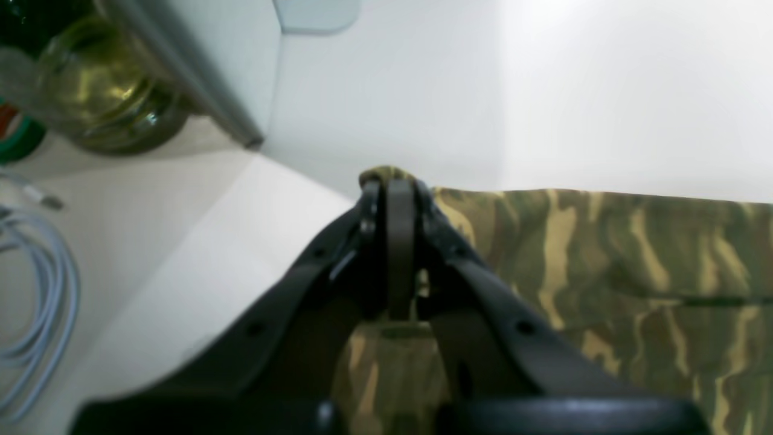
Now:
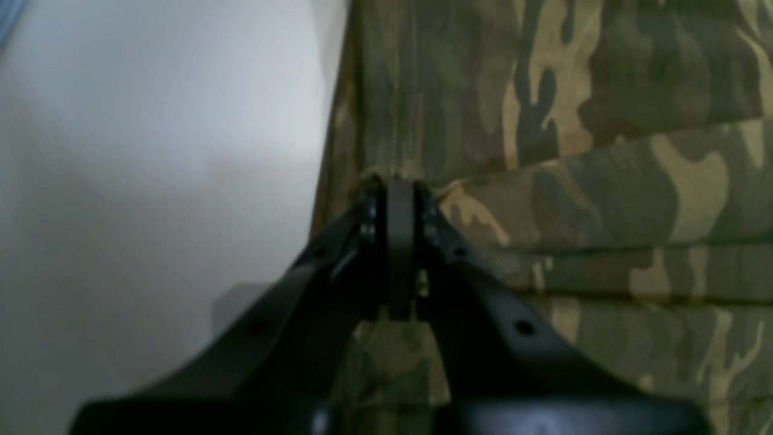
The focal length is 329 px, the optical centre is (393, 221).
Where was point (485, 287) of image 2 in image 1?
on the gripper
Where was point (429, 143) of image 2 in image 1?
out of view
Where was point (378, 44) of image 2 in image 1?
out of view
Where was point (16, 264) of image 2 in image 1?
out of view
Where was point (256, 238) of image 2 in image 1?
out of view
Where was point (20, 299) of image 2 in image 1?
out of view
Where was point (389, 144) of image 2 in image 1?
out of view
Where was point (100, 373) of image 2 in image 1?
out of view
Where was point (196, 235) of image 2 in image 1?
out of view
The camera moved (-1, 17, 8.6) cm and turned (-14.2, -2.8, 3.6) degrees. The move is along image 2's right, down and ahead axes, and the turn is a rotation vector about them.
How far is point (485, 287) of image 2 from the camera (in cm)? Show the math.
In image 1: it moves with the camera, so can't triangulate
Estimated depth ~ 7.4 cm
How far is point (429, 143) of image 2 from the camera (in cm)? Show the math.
In image 1: out of view, so can't triangulate
Estimated depth ~ 12.7 cm
